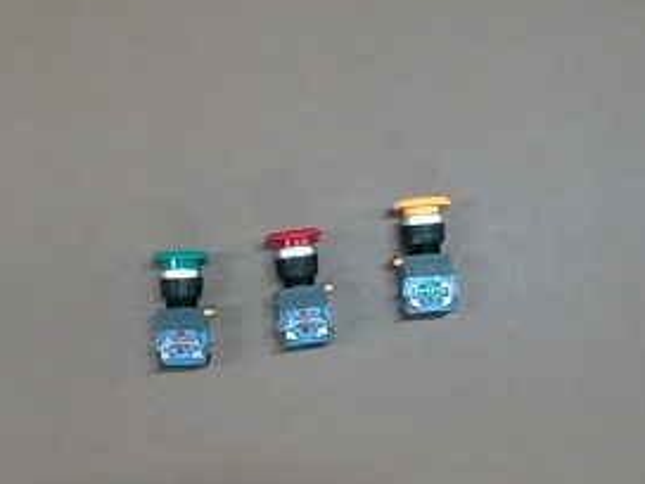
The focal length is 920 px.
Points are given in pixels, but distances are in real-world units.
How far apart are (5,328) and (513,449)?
1.178 feet

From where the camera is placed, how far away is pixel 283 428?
62.1cm

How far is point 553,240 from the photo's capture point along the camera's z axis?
0.64 m

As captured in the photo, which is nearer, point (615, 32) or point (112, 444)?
point (112, 444)

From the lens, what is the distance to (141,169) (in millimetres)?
642

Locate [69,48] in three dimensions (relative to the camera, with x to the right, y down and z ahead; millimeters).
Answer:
(-180, -137, 651)

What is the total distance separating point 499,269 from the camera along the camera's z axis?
63.7 cm

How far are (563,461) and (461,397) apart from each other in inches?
3.18

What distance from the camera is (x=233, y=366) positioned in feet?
2.05

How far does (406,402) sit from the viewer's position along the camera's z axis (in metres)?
0.62

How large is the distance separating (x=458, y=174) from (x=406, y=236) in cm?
6.1

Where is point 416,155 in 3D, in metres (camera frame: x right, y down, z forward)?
(0.064, -0.059, 0.646)

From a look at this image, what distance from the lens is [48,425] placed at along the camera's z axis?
61.8 centimetres

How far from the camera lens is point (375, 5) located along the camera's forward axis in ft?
2.16

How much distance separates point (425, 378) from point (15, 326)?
286 mm

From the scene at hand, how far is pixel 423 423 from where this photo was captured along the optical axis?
623 millimetres

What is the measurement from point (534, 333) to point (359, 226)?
0.459ft

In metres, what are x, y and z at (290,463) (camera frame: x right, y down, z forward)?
(-0.022, 0.152, 0.618)

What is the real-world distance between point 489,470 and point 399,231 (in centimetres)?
17.4
